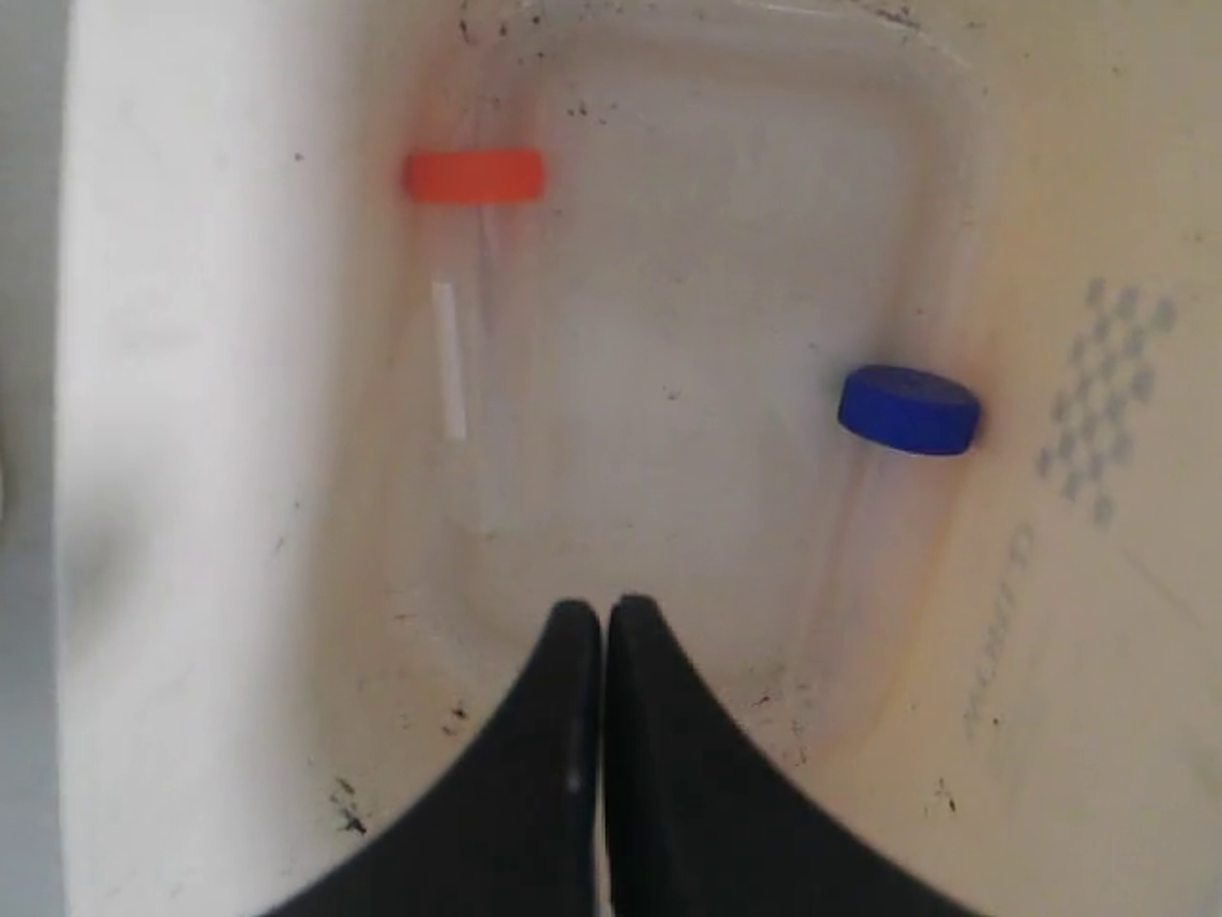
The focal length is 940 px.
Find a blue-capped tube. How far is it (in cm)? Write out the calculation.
Pixel: (911, 405)
Edge pixels: (812, 547), (928, 571)
Apparent size = sqrt((928 - 812)^2 + (571 - 547)^2) = 118 px
Real size ≈ 3.2 cm
Depth = focal length * real size / apparent size = 940 * 3.2 / 118 = 25.5 cm
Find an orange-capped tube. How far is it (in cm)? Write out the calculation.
Pixel: (474, 176)
Edge pixels: (401, 178), (545, 175)
Apparent size = sqrt((545 - 401)^2 + (178 - 175)^2) = 144 px
Real size ≈ 3.7 cm
Depth = focal length * real size / apparent size = 940 * 3.7 / 144 = 24.2 cm
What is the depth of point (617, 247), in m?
0.261
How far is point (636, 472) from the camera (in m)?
0.277
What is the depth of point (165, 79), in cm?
15.1
